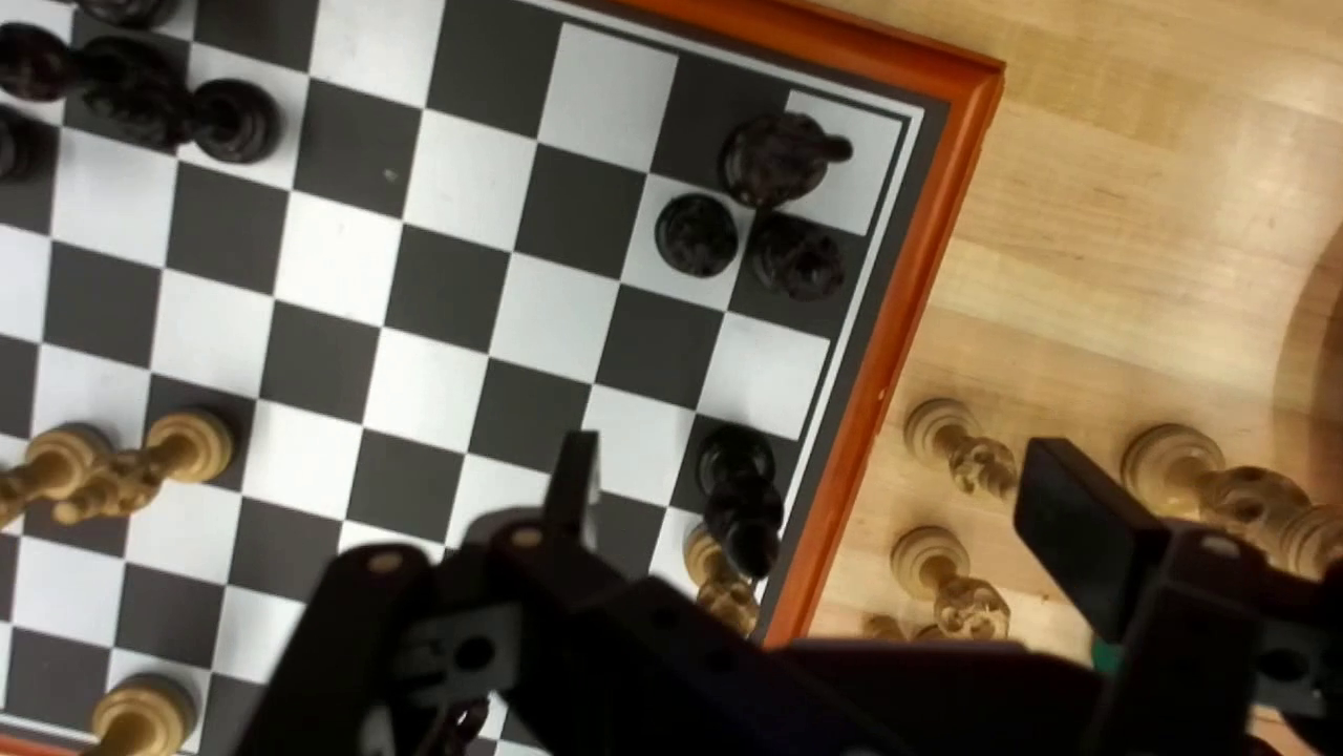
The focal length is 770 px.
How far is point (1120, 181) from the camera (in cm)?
28.8
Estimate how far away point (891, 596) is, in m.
0.325
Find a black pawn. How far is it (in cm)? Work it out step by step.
Location: (697, 229)
Endpoints: (655, 235), (737, 235)
Span in the image = 737 − 655 = 82 px
Actual span ≈ 2.8 cm
Depth = focal length × actual span ÷ span in the image = 770 × 2.8 ÷ 82 = 26.3 cm
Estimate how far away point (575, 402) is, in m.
0.286
